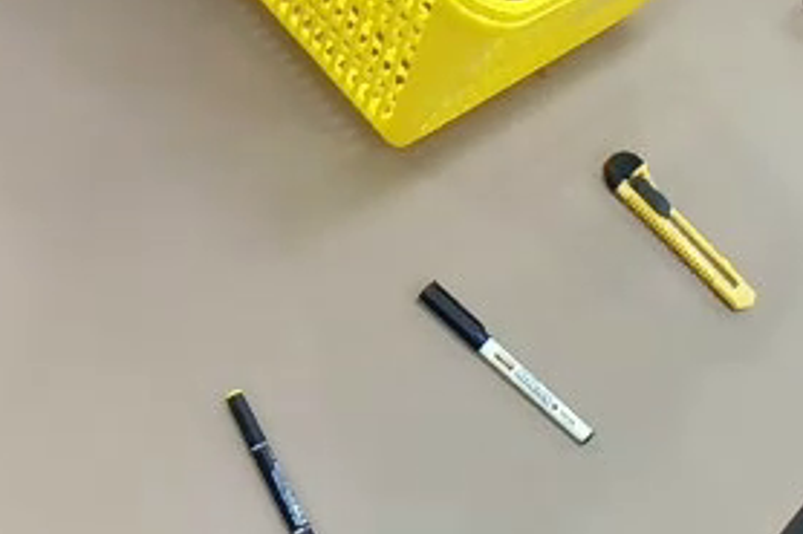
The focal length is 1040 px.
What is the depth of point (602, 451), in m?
0.64
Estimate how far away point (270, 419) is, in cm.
57.2
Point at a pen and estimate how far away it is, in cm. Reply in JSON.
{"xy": [287, 503], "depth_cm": 54.5}
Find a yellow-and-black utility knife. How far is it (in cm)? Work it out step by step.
Location: (628, 177)
Endpoints: (610, 158), (753, 300)
Apparent size = sqrt((753 - 610)^2 + (300 - 158)^2) = 202 px
Physical size: about 14.6 cm
Distance from the camera = focal length * physical size / apparent size = 1040 * 14.6 / 202 = 75.2 cm
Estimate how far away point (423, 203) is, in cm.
67.5
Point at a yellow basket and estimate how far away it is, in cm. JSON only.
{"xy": [428, 4], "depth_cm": 54.7}
